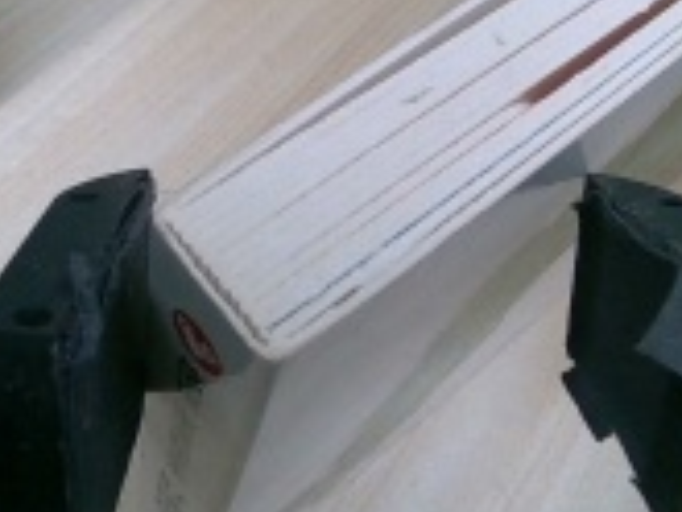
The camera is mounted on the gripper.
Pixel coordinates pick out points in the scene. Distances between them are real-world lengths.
The distance from point (617,353) to point (634,249) is 1.2 centimeters.
Of point (634,249) and point (555,340), the lower depth value goes to point (634,249).
The front-to-back separation from point (580,113) back to point (10,208) is 11.0 centimeters.
The distance from the camera to point (510,509) is 20.1 centimeters.
The range from the camera to point (551,101) is 9.5 centimeters.
The estimated depth of point (617,353) from the camera is 9.3 centimeters.
